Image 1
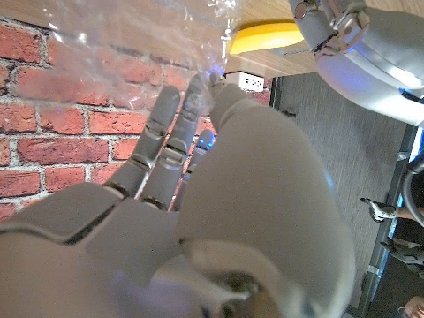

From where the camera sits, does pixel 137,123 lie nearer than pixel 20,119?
No.

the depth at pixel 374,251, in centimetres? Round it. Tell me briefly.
About 156 centimetres from the camera.

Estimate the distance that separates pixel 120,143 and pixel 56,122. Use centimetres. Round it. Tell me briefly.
About 15 centimetres, straight-line.

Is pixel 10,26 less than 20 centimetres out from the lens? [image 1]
No.

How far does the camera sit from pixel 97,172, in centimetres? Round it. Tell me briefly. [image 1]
Approximately 52 centimetres.

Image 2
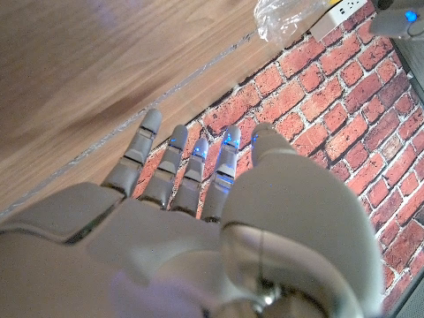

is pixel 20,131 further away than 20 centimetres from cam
No.

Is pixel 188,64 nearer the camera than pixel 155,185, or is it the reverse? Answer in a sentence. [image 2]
That would be pixel 155,185.

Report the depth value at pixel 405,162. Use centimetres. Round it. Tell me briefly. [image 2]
Approximately 73 centimetres.

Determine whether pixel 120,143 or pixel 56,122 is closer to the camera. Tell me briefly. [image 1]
Pixel 56,122, it seems.

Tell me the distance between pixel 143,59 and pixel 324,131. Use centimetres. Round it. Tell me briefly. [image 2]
Around 63 centimetres.

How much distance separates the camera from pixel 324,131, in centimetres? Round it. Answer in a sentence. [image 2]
The depth is 63 centimetres.

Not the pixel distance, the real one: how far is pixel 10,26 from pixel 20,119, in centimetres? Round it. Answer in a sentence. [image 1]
I'd say 17 centimetres.

